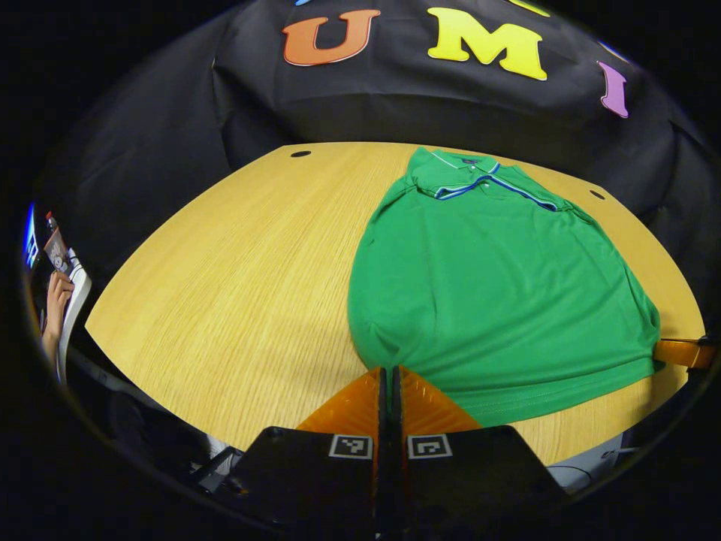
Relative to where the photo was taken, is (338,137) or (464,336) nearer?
(464,336)

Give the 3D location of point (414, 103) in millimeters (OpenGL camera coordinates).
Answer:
(123, 512, -486)

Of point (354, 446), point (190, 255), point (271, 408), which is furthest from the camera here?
point (190, 255)

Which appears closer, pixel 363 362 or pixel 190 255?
pixel 363 362

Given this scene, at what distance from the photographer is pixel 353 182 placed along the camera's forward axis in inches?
14.70

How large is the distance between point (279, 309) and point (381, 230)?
0.477ft

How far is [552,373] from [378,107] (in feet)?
2.394

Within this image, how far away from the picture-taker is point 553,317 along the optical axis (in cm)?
16.0

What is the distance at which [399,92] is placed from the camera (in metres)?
0.469

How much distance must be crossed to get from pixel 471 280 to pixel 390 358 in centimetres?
10.9

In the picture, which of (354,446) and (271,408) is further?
(271,408)

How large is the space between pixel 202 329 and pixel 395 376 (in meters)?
0.177

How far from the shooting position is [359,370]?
0.156 m

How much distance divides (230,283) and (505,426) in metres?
0.252

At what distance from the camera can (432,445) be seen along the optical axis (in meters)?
0.058

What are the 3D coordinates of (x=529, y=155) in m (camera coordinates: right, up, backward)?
(0.473, 0.391, -0.493)

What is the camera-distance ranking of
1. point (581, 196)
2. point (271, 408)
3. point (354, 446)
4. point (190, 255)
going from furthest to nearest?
point (581, 196)
point (190, 255)
point (271, 408)
point (354, 446)

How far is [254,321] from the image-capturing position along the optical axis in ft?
0.620

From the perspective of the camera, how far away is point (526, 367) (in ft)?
0.441

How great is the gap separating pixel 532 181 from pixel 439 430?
0.530 metres

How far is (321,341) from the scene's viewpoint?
174 millimetres

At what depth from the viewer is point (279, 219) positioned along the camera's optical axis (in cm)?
30.2

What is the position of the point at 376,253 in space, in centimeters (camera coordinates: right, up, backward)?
(1.6, 1.9, -23.7)
